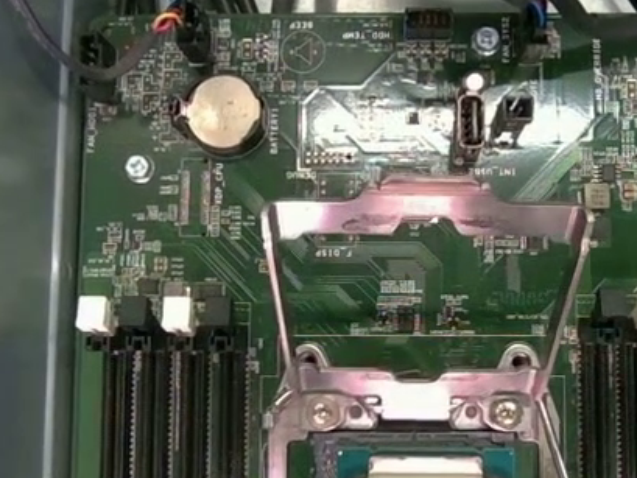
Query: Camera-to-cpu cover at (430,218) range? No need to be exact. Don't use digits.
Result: sixteen centimetres
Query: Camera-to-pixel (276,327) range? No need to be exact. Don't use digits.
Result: seventeen centimetres
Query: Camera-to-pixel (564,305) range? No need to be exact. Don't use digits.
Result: sixteen centimetres
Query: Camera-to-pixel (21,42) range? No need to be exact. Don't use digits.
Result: sixteen centimetres
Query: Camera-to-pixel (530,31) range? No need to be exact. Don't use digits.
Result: sixteen centimetres
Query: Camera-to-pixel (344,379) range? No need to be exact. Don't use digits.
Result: sixteen centimetres
